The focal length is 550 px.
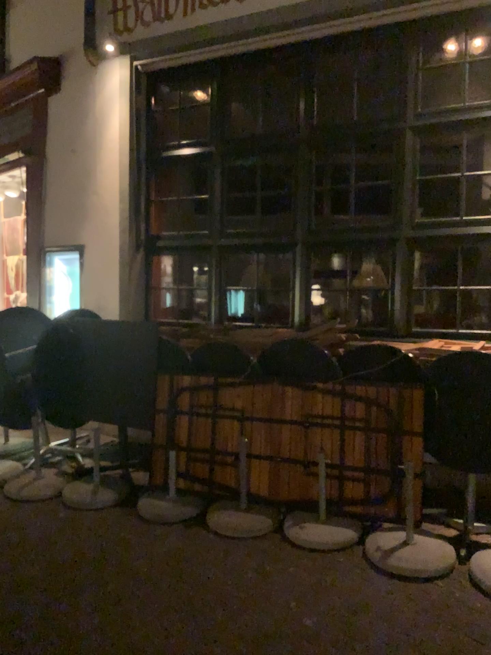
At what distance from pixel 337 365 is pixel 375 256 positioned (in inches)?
52.1

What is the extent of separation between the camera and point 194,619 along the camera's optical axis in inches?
95.1

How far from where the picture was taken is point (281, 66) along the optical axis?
4535mm

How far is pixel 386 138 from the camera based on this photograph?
4191 mm

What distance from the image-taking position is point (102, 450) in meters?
3.82

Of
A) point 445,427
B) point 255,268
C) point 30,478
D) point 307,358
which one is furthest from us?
point 255,268

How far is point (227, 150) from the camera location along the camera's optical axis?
480 centimetres

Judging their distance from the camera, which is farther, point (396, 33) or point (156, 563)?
point (396, 33)

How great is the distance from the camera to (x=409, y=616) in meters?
2.43

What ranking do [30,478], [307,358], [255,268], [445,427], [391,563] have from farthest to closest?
1. [255,268]
2. [30,478]
3. [307,358]
4. [445,427]
5. [391,563]

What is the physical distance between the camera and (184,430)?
3.69 meters

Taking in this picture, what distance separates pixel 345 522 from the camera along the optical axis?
3168mm

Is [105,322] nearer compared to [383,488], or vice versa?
[383,488]

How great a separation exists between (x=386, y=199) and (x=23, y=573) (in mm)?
3434

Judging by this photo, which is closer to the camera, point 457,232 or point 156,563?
point 156,563

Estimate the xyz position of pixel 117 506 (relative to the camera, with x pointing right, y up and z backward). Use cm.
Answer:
(-83, -121, -358)

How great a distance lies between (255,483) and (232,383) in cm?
64

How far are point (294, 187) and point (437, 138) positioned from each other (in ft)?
3.77

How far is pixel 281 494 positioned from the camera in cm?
341

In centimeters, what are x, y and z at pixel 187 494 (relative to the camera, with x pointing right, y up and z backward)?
(-38, -113, -359)

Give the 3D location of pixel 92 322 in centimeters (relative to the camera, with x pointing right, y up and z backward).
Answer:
(-118, -2, -425)

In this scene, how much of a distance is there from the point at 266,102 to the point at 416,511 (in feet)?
11.1

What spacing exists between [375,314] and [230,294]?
1266 millimetres
